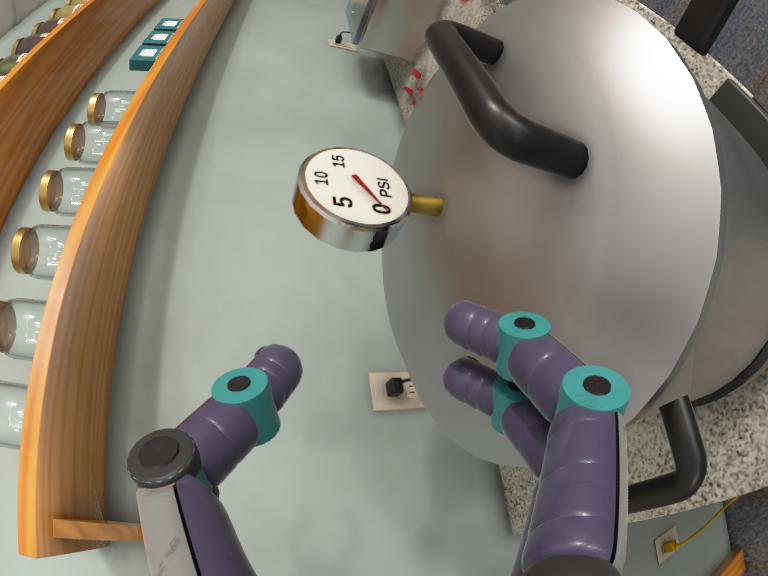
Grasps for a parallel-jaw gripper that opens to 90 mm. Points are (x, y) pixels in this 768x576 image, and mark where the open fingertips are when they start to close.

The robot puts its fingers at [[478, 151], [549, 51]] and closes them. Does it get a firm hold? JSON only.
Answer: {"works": true}

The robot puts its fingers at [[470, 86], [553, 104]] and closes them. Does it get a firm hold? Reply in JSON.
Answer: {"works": false, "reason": "finger_hits_object"}

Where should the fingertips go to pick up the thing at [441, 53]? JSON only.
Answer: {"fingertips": [[473, 143], [542, 40]]}

